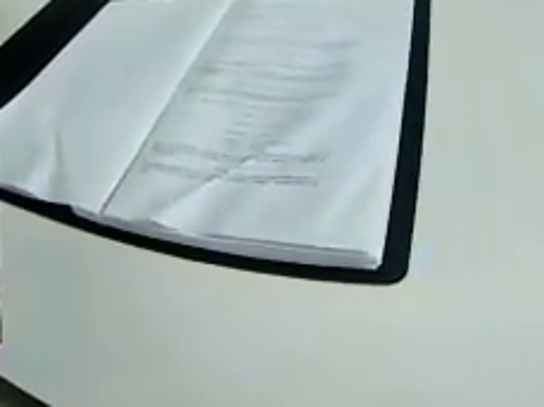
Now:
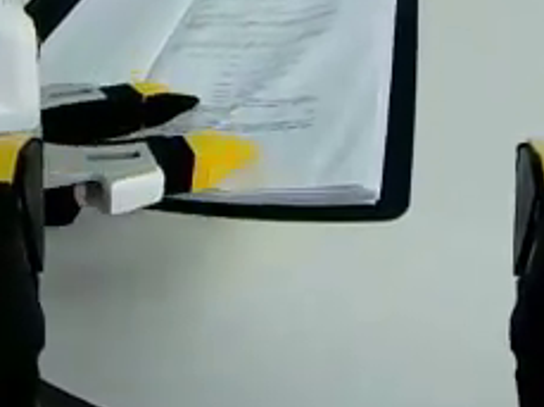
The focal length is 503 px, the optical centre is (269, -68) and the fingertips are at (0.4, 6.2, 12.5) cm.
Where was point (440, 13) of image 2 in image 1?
[448, 82]
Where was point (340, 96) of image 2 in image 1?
[349, 158]
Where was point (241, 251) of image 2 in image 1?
[247, 301]
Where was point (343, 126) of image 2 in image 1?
[350, 188]
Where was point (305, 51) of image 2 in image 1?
[318, 109]
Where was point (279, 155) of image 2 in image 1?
[287, 211]
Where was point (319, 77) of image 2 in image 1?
[330, 136]
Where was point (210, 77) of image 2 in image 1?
[222, 125]
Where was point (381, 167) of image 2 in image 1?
[384, 233]
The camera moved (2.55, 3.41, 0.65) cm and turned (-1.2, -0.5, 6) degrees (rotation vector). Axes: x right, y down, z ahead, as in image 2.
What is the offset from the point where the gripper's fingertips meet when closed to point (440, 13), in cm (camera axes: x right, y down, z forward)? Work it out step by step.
Same point in image 1: (448, 82)
Lens distortion: too large to triangulate
Depth ≈ 34.6 cm
Right of the camera ≈ 12.4 cm
Down from the camera ≈ 5.8 cm
Offset = (right, down, depth) - fingertips = (12.4, 5.8, 34.6) - (0.4, 6.2, 12.5) = (12.0, -0.4, 22.1) cm
Is that point where the fingertips would close? no
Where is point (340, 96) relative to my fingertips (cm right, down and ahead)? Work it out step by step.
Same point in image 1: (349, 158)
Lens distortion: too large to triangulate
Depth ≈ 28.7 cm
Right of the camera ≈ 4.2 cm
Down from the camera ≈ 9.8 cm
Offset = (right, down, depth) - fingertips = (4.2, 9.8, 28.7) - (0.4, 6.2, 12.5) = (3.8, 3.6, 16.2) cm
Is that point where the fingertips would close? no
